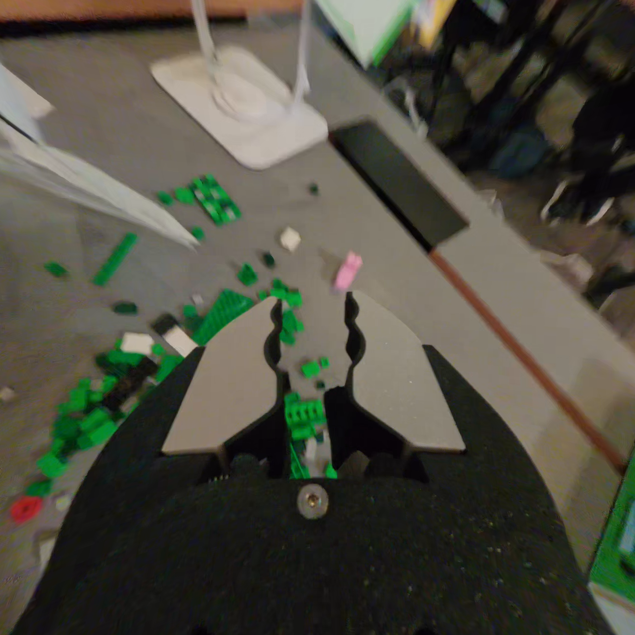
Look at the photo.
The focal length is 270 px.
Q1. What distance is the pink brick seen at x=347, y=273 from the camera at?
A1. approximately 12.1 inches

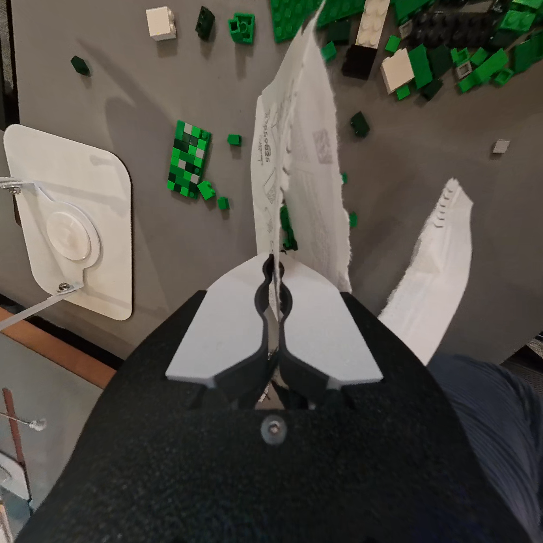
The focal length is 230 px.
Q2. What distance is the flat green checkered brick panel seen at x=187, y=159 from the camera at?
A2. approximately 8.8 inches

